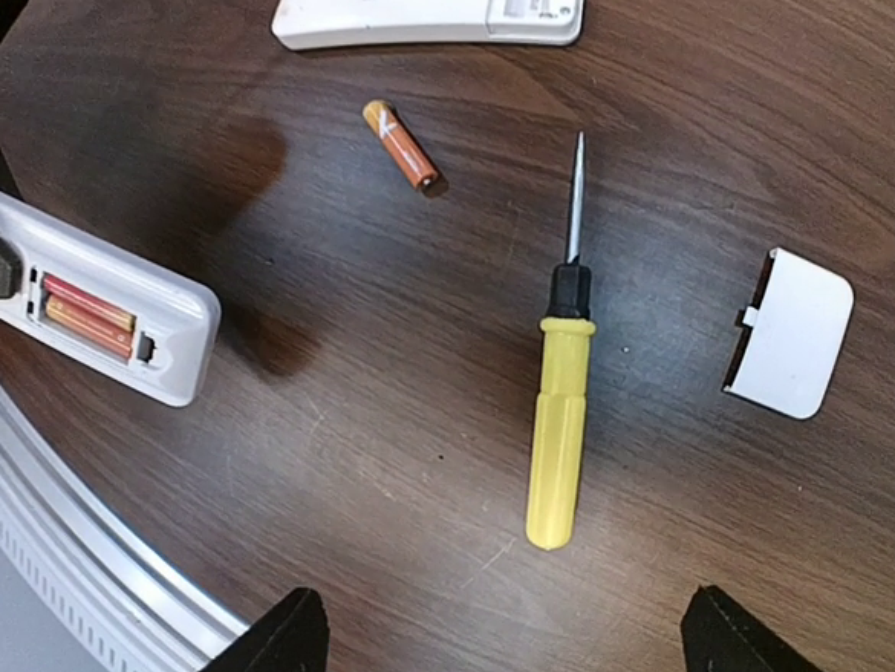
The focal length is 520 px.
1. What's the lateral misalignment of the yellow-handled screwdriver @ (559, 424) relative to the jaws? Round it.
For the yellow-handled screwdriver: 2 centimetres right.
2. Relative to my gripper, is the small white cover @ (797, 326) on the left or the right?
Hmm, right.
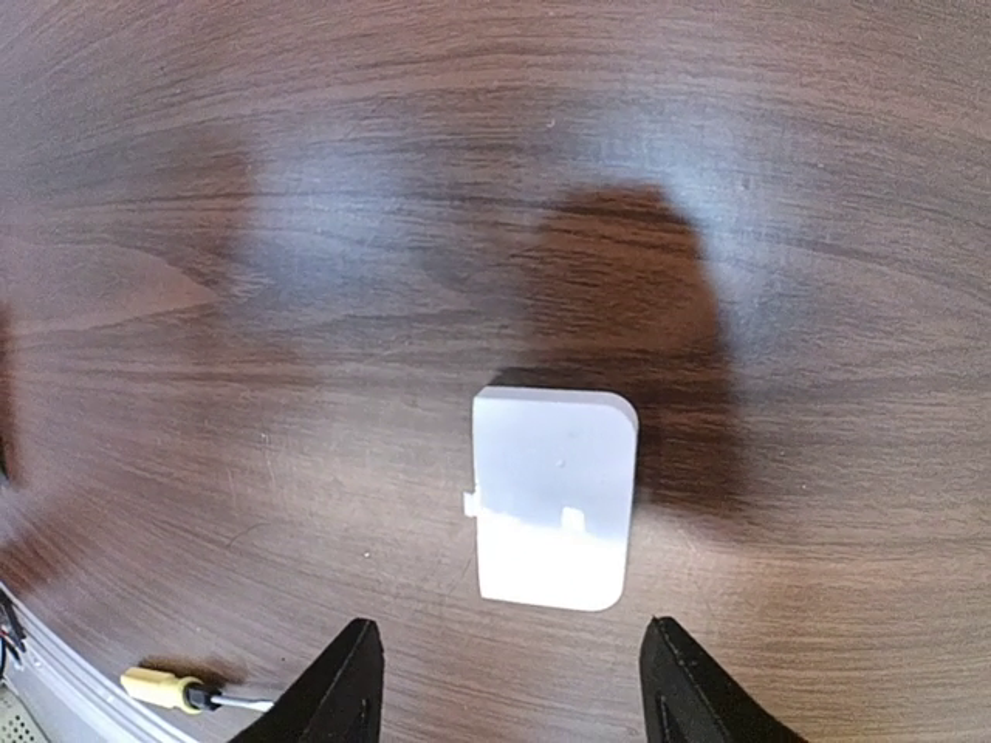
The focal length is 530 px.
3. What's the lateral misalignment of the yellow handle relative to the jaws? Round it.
For the yellow handle: 18 centimetres left.
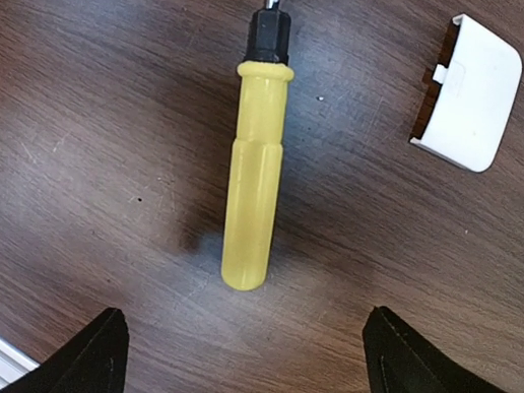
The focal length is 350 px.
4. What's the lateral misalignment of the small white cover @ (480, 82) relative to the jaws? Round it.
For the small white cover @ (480, 82): 9 centimetres right.
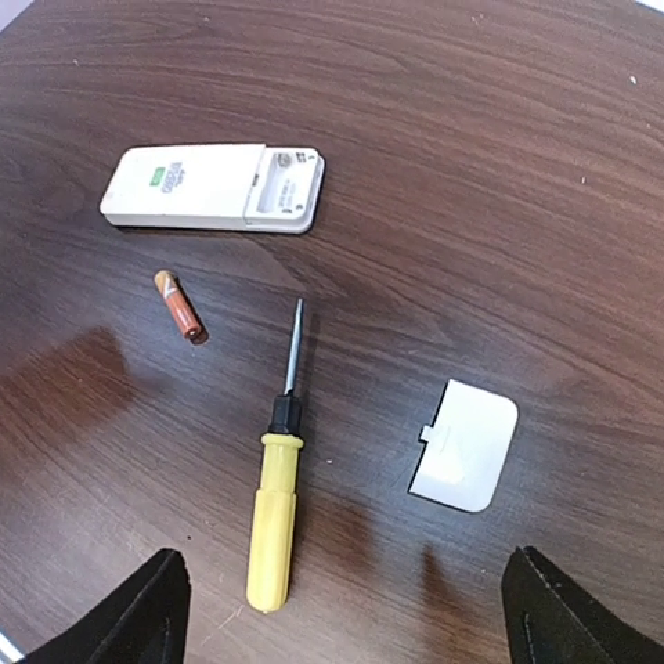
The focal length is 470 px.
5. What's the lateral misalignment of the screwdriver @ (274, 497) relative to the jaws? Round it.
For the screwdriver: 3 centimetres left.
